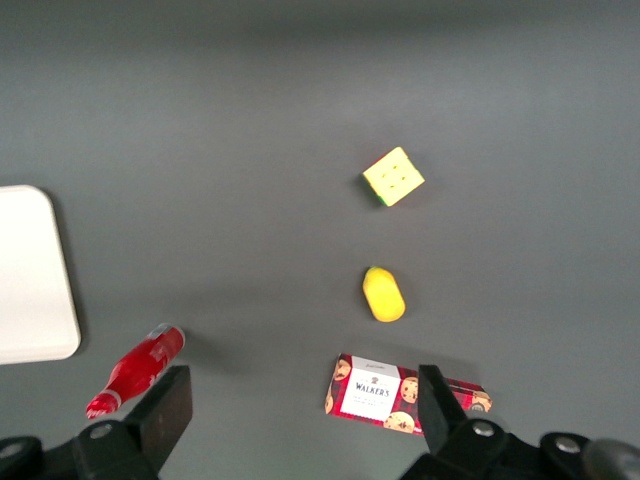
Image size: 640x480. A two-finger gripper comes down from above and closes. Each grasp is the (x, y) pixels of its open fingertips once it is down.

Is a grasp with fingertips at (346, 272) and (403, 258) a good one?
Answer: No

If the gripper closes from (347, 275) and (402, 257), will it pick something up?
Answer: No

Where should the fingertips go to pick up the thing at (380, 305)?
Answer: [[360, 300], [403, 284]]

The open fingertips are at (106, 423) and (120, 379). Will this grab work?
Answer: Yes

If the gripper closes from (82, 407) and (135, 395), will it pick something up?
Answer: Yes

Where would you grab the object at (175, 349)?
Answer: [[83, 382], [139, 406]]

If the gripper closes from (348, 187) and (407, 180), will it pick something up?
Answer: No

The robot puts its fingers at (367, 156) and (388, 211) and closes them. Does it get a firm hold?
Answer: Yes

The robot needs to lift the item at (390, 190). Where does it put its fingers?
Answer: [[366, 195], [412, 159]]

